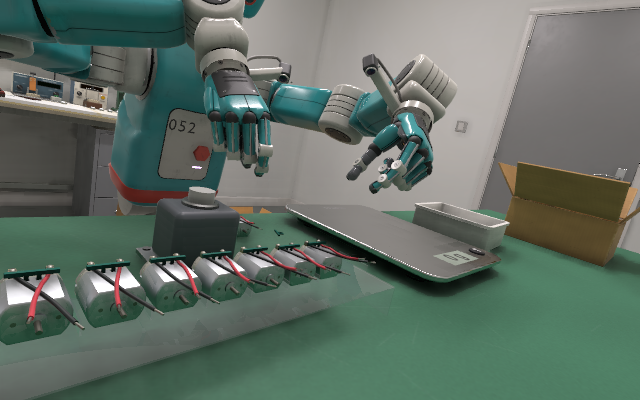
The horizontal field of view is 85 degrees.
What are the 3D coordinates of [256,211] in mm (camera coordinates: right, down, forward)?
(-657, 119, 3597)

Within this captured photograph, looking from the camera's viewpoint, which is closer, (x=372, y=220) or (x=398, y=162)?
(x=398, y=162)

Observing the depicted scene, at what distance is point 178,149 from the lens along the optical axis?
60.8cm

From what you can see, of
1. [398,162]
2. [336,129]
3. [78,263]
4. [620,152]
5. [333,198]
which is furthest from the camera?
[333,198]

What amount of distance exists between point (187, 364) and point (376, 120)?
0.42 metres

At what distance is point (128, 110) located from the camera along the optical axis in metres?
0.61

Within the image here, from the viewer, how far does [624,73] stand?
2.06 metres

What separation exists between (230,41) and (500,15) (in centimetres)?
290.6

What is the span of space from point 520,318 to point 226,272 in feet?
0.82

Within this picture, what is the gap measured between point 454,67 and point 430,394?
3.04 m

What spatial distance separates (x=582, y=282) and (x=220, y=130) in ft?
1.54

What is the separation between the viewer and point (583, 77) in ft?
7.22

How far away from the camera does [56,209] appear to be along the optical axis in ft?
8.16

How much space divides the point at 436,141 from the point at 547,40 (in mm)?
980

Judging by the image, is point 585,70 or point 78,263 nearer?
point 78,263

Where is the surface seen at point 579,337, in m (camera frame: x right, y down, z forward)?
(0.206, 0.109, 0.275)

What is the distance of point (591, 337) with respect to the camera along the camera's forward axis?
28.0 centimetres

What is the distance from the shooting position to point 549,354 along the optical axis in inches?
9.36

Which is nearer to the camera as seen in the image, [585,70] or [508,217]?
[508,217]

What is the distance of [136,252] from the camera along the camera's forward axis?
10.04 inches

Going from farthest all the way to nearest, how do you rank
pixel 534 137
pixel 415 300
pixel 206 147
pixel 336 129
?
pixel 534 137 > pixel 206 147 > pixel 336 129 > pixel 415 300

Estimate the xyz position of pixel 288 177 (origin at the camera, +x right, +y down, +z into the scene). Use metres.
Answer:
(-0.367, -0.262, 4.045)

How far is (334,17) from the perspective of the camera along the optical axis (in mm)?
3708
